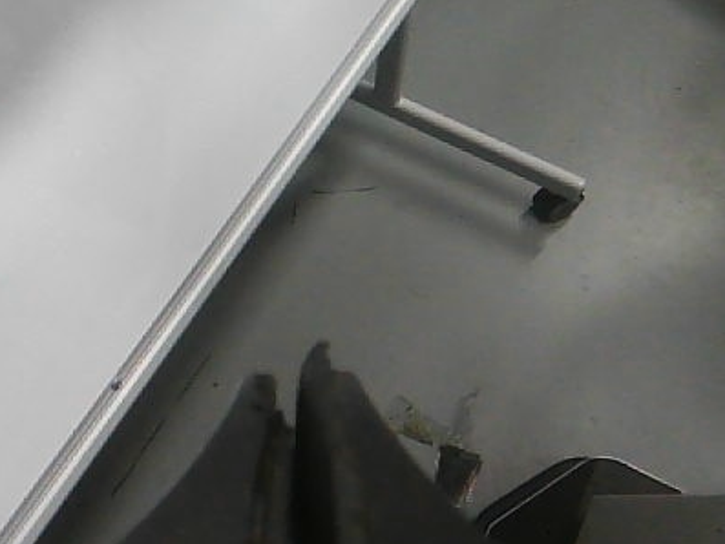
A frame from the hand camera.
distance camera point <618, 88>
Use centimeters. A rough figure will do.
140
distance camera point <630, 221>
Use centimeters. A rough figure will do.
129
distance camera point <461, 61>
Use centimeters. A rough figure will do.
141
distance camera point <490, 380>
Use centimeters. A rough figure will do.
117
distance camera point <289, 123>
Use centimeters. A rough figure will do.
48
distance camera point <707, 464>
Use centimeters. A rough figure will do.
114
